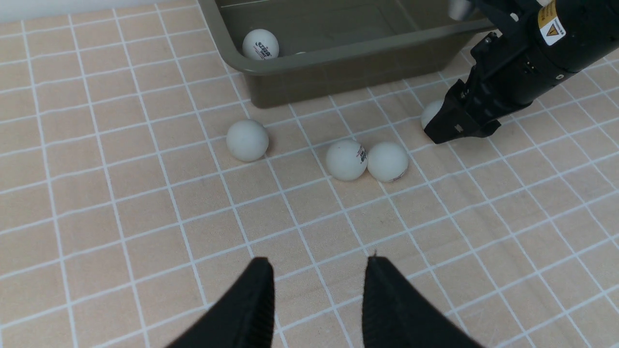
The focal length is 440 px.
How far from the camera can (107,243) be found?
366 mm

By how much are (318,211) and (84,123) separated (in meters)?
0.24

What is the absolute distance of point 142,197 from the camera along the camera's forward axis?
392 millimetres

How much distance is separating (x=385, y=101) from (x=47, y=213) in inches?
13.80

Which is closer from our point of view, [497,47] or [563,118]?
[497,47]

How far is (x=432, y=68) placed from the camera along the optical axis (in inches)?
20.29

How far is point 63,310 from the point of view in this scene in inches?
13.14

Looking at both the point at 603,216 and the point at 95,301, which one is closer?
the point at 95,301

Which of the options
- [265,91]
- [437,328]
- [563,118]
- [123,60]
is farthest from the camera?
[563,118]

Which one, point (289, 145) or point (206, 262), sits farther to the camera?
point (289, 145)

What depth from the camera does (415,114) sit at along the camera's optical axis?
48.9cm

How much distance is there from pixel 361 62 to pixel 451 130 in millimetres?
110

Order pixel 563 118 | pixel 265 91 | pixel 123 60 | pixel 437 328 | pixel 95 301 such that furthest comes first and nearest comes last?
1. pixel 563 118
2. pixel 123 60
3. pixel 265 91
4. pixel 95 301
5. pixel 437 328

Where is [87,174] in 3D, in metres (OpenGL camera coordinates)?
(-0.202, 0.005, -0.397)

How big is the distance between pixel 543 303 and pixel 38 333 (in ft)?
1.35

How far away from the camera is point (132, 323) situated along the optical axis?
335 mm

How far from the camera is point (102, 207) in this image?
382 millimetres

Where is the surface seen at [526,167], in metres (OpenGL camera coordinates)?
(0.230, 0.013, -0.469)

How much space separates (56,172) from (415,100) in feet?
1.23

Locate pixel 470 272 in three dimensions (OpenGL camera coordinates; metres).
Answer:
(0.143, -0.084, -0.396)

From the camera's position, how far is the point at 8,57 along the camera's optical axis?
0.46m

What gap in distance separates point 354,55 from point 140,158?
0.22 meters

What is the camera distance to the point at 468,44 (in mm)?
563
